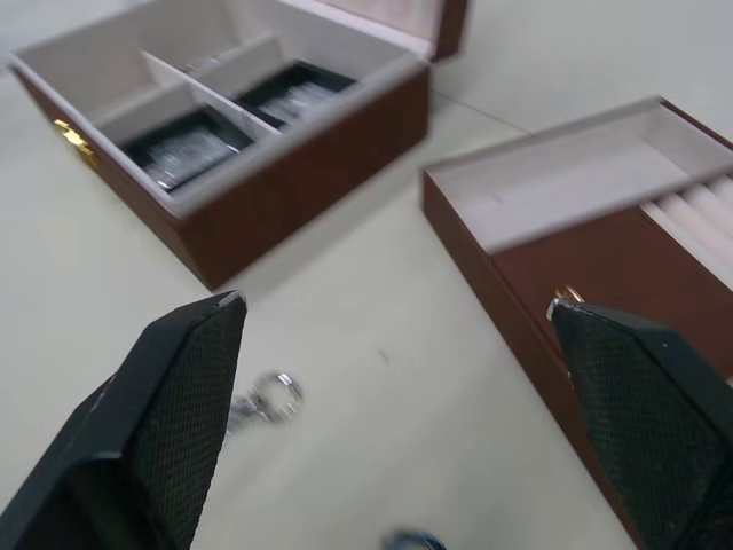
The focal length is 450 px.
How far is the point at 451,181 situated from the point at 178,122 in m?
0.185

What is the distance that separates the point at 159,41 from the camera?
338mm

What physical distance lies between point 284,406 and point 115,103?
28.0 cm

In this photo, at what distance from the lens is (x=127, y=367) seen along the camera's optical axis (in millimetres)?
64

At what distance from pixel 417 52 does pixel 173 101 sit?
0.169m

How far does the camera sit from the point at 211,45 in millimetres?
361

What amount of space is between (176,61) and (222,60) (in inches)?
2.10

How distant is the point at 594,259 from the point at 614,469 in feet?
0.423

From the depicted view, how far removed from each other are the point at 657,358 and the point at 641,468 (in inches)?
0.74

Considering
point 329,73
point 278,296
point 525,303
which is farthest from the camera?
point 329,73

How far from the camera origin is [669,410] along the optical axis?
66mm

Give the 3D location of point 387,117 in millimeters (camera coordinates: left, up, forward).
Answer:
(-13, 88, 252)

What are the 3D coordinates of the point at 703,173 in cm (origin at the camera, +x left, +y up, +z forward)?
(-18.5, 5.4, 23.9)

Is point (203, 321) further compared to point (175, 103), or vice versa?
point (175, 103)

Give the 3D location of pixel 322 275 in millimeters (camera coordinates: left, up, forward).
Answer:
(22, -1, 233)

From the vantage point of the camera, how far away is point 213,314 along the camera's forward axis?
82mm

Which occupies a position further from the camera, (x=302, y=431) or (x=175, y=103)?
(x=175, y=103)

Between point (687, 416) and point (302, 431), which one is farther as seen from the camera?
point (302, 431)

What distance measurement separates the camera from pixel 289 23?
13.02 inches

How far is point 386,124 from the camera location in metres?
0.255

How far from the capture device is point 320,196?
24.7 centimetres

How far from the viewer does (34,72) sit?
0.274m

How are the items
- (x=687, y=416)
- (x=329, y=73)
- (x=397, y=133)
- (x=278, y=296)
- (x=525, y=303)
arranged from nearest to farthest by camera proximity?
(x=687, y=416), (x=525, y=303), (x=278, y=296), (x=397, y=133), (x=329, y=73)
